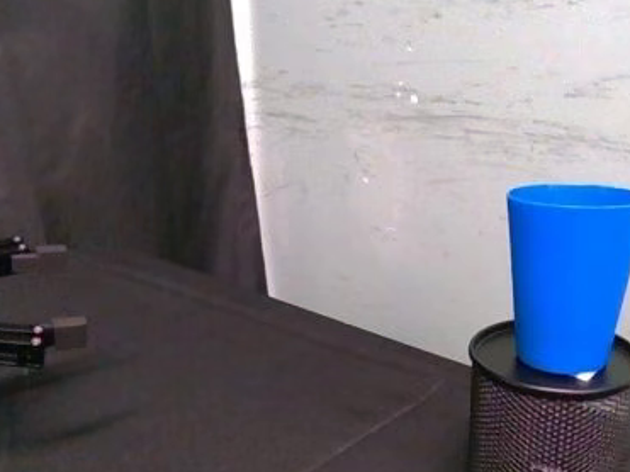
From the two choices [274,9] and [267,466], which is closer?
[267,466]

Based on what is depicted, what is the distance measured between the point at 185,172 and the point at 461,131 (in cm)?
42.6

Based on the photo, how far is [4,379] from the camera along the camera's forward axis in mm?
539

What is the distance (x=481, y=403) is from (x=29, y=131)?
0.735 metres

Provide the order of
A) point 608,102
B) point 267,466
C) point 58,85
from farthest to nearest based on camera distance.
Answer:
point 58,85 > point 608,102 > point 267,466

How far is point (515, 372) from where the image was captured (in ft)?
1.033

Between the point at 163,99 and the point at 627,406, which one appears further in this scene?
the point at 163,99

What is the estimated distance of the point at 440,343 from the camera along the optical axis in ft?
3.000

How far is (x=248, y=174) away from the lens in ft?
3.652

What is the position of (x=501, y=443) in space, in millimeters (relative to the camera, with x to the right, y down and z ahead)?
(91, 101, 313)

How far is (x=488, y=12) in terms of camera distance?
0.765 meters

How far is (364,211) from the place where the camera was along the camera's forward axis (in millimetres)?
975

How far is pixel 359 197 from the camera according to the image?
978 millimetres

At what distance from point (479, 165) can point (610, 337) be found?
0.524 metres

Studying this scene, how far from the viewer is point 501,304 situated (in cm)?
82.5

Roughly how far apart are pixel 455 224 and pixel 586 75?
24.4 cm

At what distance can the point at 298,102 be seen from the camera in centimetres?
103.6

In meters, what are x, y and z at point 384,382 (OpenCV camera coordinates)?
(0.054, 0.115, 0.512)

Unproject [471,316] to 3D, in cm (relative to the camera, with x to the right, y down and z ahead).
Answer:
(20.6, 10.6, 86.6)

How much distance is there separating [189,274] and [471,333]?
37.2 centimetres

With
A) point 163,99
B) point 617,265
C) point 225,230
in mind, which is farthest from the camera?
point 225,230

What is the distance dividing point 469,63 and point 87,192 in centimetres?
53.0

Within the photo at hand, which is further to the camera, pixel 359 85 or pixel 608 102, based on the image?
pixel 359 85
